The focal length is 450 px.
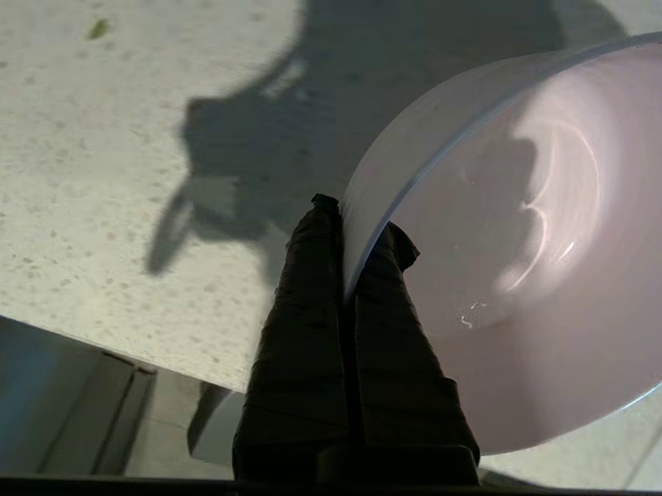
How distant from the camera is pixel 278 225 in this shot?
7.50 inches

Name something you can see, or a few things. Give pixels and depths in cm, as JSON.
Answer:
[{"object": "bowl", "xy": [540, 262], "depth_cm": 18.9}]

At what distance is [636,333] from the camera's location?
0.575ft

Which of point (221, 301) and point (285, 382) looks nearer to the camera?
point (285, 382)

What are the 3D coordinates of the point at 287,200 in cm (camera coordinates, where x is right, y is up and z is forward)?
(-1.8, 2.0, 18.6)

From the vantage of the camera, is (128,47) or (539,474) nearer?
(128,47)

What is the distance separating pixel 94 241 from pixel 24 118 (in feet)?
0.179

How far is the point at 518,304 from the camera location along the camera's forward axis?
0.648ft

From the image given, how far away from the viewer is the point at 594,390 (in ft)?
0.582

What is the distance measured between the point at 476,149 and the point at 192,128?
106 mm

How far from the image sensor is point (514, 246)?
0.186 m

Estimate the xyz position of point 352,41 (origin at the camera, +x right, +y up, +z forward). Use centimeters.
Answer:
(0.8, 7.6, 16.6)

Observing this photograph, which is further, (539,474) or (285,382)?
(539,474)

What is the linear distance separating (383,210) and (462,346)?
4.53 inches

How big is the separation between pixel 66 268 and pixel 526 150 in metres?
0.192

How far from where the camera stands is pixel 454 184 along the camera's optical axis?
168mm

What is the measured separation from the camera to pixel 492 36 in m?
0.171

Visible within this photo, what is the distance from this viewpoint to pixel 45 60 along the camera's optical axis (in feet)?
0.501
